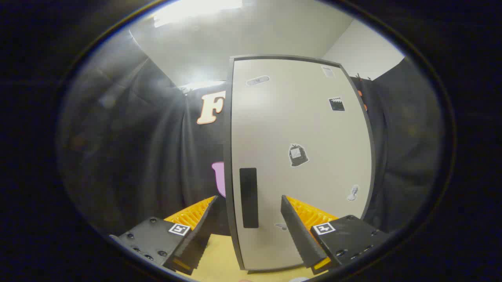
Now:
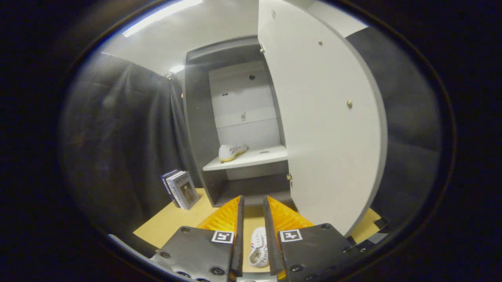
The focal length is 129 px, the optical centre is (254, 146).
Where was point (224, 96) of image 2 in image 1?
hidden
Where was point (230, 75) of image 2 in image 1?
hidden
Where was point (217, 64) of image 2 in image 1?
hidden
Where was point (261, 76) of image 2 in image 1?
hidden
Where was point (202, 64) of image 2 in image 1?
hidden
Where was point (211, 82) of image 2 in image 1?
hidden
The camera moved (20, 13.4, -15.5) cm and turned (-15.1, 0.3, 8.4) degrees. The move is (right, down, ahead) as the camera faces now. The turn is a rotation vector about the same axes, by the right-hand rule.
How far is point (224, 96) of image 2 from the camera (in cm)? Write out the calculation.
Match in image 1: hidden, so can't triangulate
Depth by eye ≈ 69.8 cm
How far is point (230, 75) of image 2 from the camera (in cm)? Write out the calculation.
Match in image 1: hidden, so can't triangulate
Depth by eye ≈ 66.5 cm
